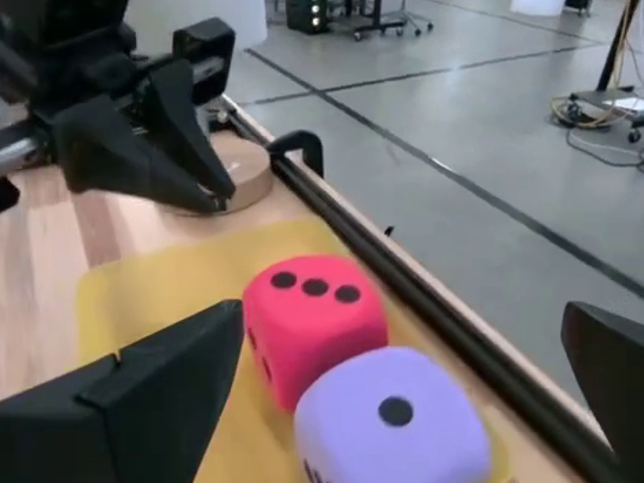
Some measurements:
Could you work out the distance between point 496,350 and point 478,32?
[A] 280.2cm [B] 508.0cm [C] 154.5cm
[B]
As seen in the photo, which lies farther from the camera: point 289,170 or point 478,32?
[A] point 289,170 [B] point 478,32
[B]
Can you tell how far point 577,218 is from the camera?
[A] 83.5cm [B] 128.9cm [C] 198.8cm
[C]
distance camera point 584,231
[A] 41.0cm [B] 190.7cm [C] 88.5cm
[B]
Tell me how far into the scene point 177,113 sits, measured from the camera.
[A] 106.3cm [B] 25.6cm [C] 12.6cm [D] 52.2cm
[B]
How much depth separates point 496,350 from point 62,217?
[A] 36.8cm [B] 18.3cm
[B]
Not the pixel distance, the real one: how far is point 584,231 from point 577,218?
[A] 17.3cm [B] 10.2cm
[B]
